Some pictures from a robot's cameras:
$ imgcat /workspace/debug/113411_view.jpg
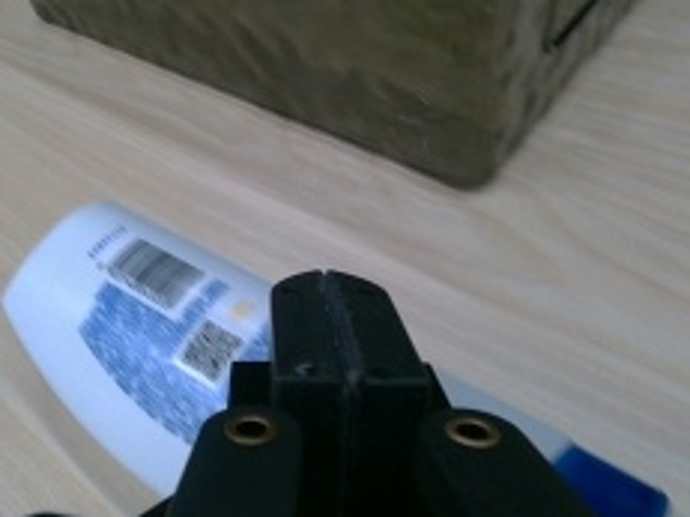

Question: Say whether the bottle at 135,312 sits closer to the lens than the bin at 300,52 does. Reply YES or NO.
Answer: YES

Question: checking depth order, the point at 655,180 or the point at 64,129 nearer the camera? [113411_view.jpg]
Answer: the point at 655,180

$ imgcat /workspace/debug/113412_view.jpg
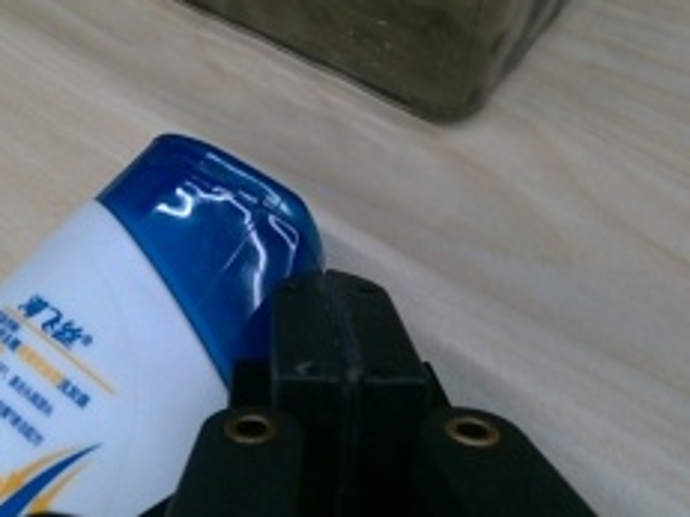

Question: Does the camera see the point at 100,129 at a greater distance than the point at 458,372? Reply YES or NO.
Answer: YES

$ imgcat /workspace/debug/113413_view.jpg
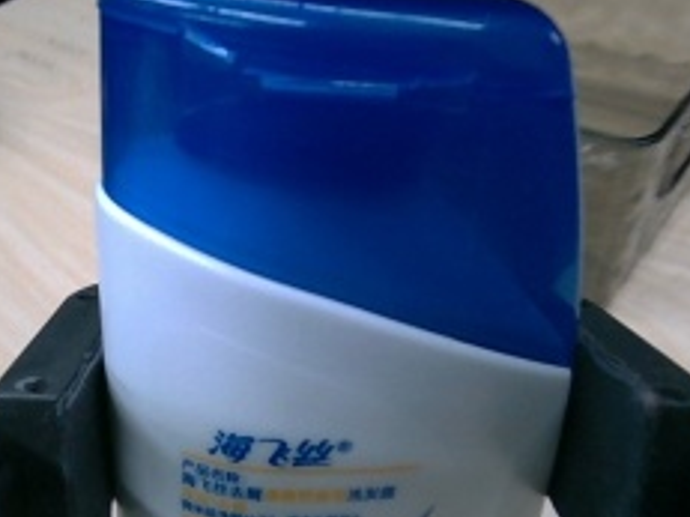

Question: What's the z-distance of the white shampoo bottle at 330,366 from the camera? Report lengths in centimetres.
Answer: 6.5 cm

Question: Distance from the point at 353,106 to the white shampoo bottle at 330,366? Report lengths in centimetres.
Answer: 2.5 cm

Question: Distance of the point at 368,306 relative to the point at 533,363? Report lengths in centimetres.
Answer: 2.2 cm

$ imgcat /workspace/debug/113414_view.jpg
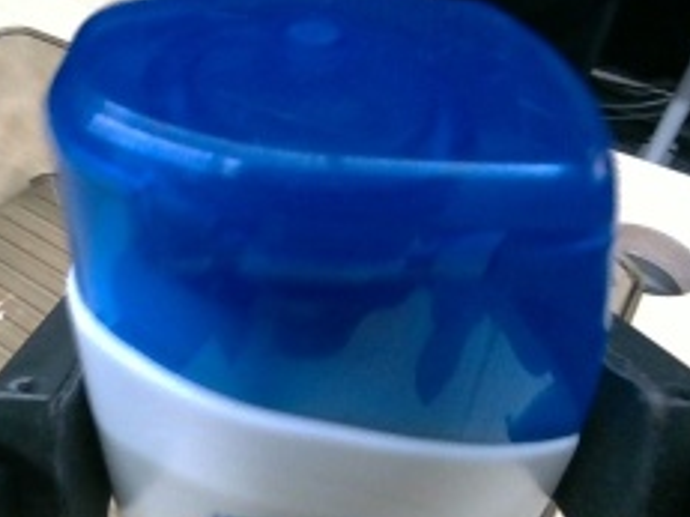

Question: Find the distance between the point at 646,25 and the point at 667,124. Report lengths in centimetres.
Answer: 42.9 cm

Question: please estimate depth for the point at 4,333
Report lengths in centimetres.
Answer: 23.8 cm

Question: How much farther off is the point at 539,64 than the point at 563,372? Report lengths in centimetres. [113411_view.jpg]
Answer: 2.8 cm

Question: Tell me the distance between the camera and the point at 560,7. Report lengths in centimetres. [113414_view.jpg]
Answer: 130.4 cm

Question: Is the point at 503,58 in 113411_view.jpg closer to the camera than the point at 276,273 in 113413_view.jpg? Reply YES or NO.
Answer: NO

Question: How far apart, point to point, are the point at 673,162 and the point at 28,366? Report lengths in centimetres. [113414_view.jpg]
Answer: 171.6 cm

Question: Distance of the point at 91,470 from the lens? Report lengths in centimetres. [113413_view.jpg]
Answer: 7.2 cm

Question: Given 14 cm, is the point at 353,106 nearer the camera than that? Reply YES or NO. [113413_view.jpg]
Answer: YES

